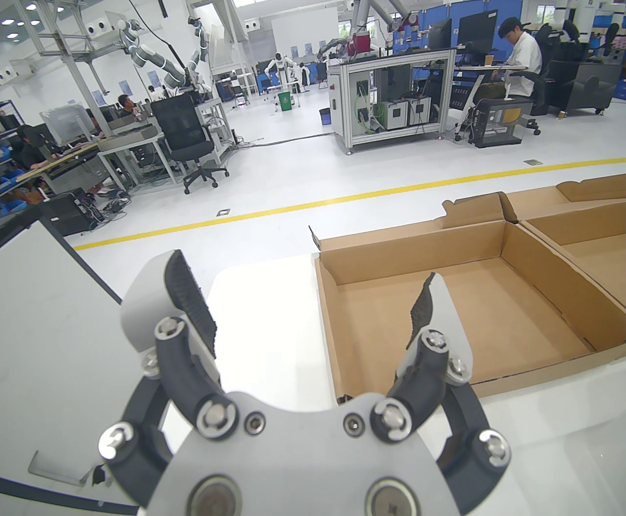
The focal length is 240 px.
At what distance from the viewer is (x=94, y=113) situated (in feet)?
10.525

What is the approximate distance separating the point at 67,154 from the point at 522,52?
548.3cm

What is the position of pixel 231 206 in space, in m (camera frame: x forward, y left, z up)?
(2.418, 0.764, 0.566)

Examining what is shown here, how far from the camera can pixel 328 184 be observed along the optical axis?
2.384 meters

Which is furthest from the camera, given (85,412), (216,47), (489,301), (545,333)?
(216,47)

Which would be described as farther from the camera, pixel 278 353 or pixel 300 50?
pixel 300 50

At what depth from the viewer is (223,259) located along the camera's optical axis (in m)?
1.777

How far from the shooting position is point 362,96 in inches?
104.50

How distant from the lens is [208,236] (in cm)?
204.0

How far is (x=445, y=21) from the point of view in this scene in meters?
2.430

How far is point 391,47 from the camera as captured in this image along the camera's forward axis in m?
2.847

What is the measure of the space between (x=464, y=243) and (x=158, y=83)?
17.899ft

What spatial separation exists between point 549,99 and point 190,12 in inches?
213.04

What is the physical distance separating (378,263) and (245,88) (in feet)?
24.177

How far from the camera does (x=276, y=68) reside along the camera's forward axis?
18.452 feet

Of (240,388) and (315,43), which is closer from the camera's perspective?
(240,388)

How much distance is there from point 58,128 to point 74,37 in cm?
139.9

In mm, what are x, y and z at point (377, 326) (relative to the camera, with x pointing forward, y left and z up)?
(331, -103, -92)

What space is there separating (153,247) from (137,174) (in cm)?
232.2

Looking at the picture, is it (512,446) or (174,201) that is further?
(174,201)

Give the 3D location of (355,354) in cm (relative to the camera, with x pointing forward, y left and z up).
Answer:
(30.5, -6.6, -12.1)

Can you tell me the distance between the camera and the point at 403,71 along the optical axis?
2860 mm

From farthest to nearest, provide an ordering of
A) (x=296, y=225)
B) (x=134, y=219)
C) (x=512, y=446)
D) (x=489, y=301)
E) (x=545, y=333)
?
1. (x=134, y=219)
2. (x=296, y=225)
3. (x=489, y=301)
4. (x=545, y=333)
5. (x=512, y=446)
